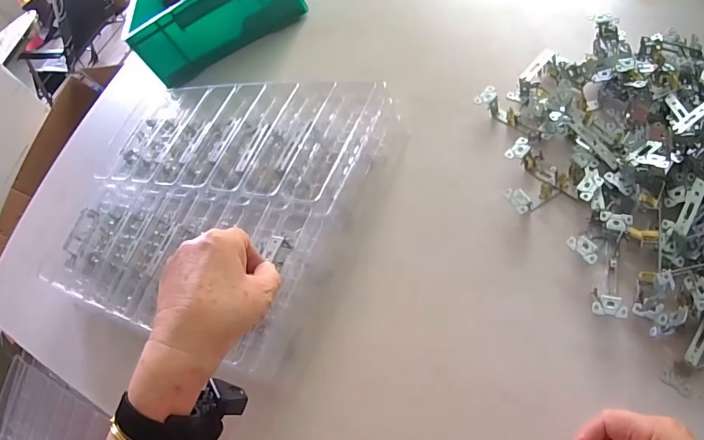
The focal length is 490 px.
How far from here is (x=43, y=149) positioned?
1658 mm

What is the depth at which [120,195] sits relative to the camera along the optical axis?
634 mm

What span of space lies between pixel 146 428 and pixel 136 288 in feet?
0.874

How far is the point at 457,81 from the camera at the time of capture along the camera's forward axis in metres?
0.617

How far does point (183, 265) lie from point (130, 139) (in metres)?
0.455

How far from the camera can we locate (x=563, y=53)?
0.568 m

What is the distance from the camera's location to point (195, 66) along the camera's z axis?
82.8 centimetres

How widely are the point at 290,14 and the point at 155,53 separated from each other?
24.8 centimetres

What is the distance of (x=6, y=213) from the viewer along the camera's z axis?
5.265 ft

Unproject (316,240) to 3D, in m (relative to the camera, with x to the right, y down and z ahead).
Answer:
(-0.034, 0.019, 0.462)

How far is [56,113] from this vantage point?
168.6 cm

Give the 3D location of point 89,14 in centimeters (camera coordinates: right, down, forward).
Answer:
(-151.1, -129.0, 238.8)

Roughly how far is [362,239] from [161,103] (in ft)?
1.420

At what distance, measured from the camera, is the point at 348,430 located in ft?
1.345

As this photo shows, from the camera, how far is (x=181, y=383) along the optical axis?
0.290 meters

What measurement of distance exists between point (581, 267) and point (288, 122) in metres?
0.372

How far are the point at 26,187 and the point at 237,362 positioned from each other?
1.743 meters

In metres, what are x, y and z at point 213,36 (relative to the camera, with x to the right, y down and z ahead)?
(-0.241, -0.335, 0.799)
